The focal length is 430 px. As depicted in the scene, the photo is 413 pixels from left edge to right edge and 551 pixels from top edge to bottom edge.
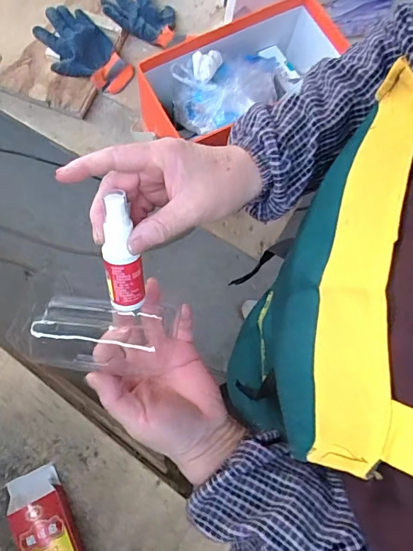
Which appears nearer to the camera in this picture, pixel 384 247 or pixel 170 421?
pixel 384 247

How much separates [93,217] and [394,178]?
20.3 cm

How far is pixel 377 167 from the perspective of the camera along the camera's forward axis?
10.68 inches

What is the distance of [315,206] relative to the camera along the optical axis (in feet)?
1.089

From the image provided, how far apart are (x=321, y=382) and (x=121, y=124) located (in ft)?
2.206

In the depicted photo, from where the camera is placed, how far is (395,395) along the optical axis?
225 mm

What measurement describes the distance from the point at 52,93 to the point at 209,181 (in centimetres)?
59.5

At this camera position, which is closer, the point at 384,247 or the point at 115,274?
the point at 384,247

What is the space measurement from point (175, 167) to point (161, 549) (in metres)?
0.631

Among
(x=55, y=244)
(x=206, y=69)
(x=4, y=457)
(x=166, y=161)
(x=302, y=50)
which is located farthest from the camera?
(x=55, y=244)

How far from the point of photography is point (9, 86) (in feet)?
2.453

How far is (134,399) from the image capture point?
0.348 m

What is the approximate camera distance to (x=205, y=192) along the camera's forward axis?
1.043 feet

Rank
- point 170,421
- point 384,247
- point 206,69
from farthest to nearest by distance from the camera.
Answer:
point 206,69 → point 170,421 → point 384,247

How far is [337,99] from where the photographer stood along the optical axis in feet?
1.142

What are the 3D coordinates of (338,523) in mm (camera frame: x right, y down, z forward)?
(93, 176, 334)

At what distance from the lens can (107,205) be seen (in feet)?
0.998

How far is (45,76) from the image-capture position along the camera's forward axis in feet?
2.515

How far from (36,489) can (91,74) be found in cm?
71.1

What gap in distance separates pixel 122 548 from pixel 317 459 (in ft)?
1.845

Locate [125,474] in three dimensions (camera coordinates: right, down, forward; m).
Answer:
(-0.136, 0.323, 0.722)

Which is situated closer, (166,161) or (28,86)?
(166,161)

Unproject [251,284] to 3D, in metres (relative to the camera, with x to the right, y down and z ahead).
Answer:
(0.131, 0.022, 1.330)
